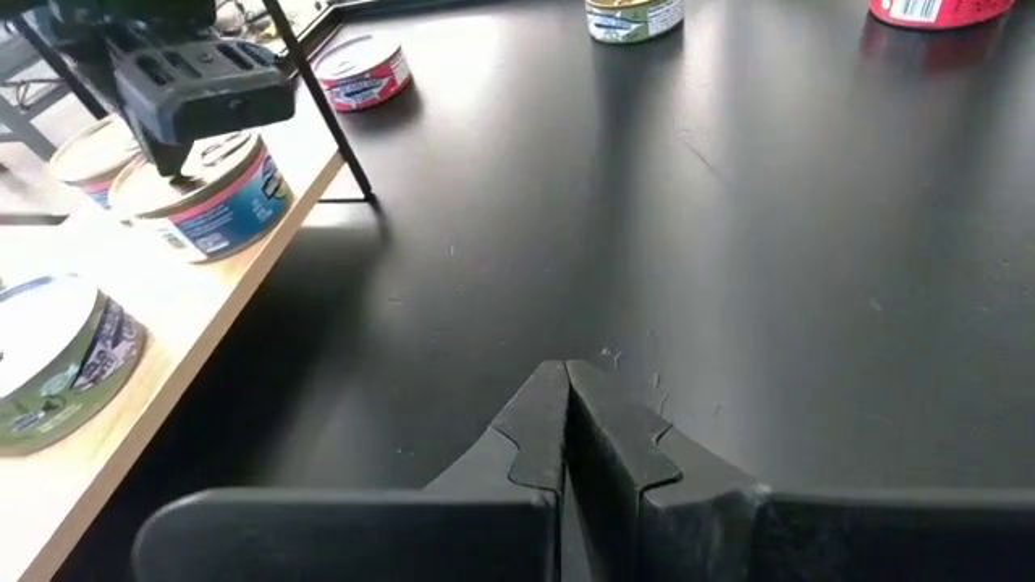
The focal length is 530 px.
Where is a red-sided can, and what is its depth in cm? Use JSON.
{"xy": [361, 70], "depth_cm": 46.2}
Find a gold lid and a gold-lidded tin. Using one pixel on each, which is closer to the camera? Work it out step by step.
Gold lid: at (146, 194), depth: about 27.3 cm
Gold-lidded tin: at (99, 151), depth: about 33.1 cm
Depths: 27.3 < 33.1
Closer: gold lid
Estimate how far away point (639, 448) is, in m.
0.069
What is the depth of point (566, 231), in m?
0.310
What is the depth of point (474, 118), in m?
0.421
